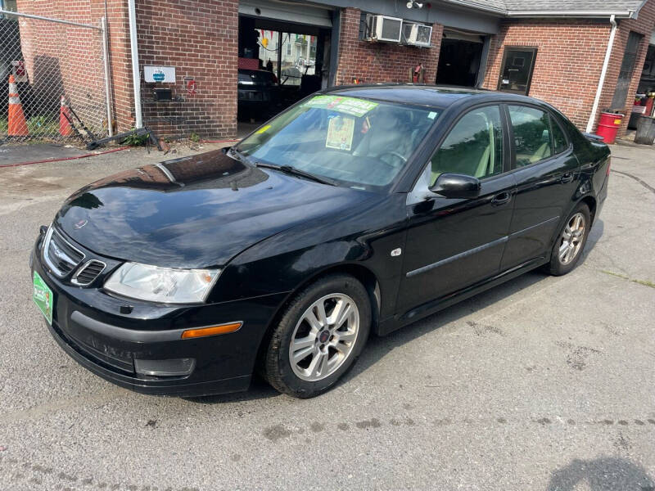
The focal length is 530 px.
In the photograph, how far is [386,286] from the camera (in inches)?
124

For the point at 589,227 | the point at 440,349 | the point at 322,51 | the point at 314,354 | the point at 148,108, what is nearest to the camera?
the point at 314,354

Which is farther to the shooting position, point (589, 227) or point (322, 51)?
point (322, 51)

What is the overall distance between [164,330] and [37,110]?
36.9 ft

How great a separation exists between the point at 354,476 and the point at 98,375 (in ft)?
4.32

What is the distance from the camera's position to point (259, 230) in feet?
8.70

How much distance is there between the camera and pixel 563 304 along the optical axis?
4.48 m

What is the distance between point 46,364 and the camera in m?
3.10

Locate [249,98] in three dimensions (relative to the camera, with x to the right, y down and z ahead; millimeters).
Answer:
(-2016, -3789, 13703)

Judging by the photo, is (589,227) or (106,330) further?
(589,227)

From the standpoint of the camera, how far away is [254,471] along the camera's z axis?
244cm

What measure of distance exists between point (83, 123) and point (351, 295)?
8579mm

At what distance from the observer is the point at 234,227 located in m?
2.66

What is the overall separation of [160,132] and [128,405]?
7.40m

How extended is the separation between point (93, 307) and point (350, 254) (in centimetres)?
129

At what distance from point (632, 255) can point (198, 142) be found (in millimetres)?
7227

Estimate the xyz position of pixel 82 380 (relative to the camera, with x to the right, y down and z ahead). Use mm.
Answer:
(-1375, 760, 2980)

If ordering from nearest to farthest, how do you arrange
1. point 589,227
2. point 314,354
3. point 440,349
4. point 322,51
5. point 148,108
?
point 314,354 < point 440,349 < point 589,227 < point 148,108 < point 322,51

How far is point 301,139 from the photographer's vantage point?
3.83m

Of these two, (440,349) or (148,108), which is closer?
(440,349)

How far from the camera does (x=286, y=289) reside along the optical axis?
2.61 m

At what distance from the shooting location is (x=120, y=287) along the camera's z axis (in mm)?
2457

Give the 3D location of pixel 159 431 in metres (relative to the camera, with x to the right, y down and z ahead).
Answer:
(-0.84, 0.93, 2.65)
